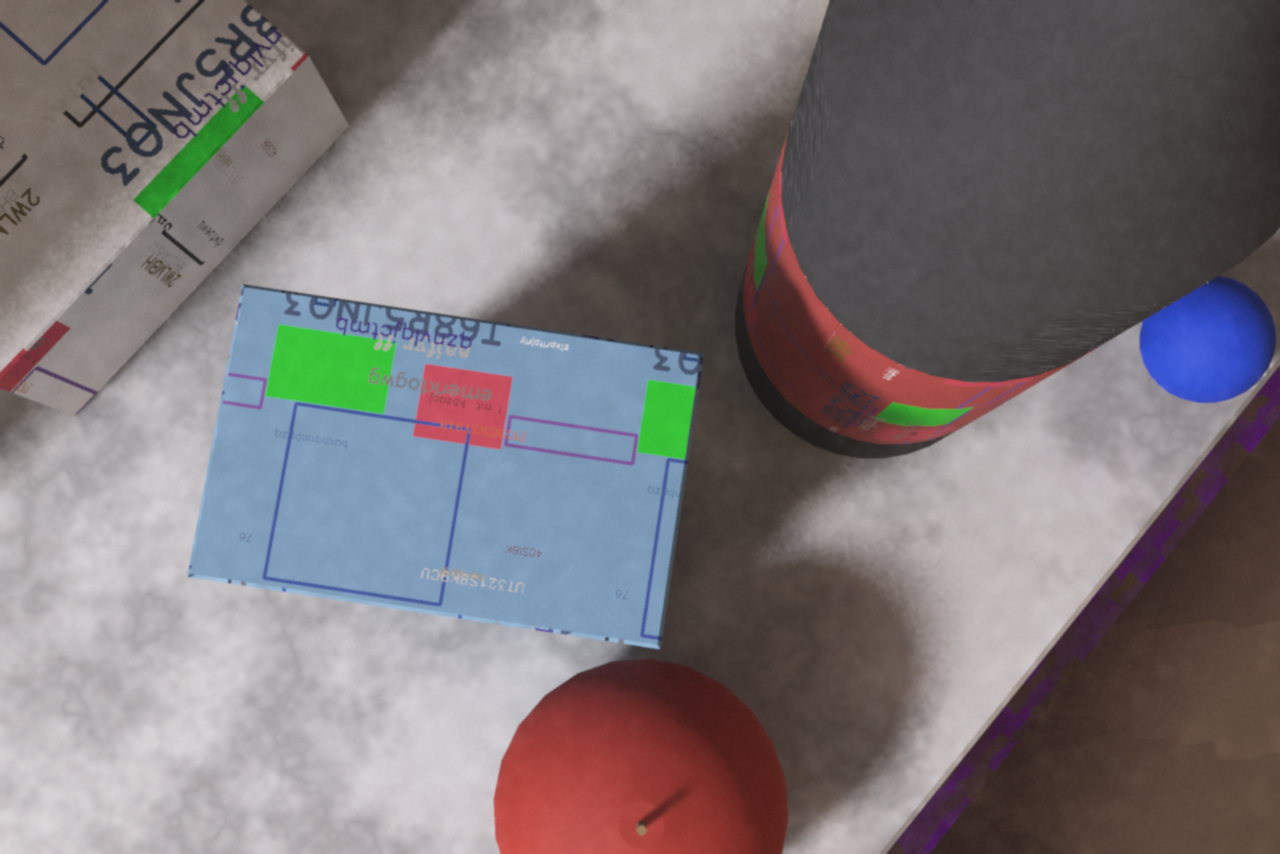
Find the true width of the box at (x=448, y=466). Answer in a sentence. In reality, the box at (x=448, y=466) is 62 mm wide.
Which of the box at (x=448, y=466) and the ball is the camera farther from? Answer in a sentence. Seen from the camera, of the box at (x=448, y=466) and the ball the further one is the ball.
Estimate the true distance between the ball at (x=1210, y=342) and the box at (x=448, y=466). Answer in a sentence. The real-world distance between the ball at (x=1210, y=342) and the box at (x=448, y=466) is approximately 252 mm.
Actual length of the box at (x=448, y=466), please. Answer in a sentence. Measured end to end, the box at (x=448, y=466) is approximately 98 mm.
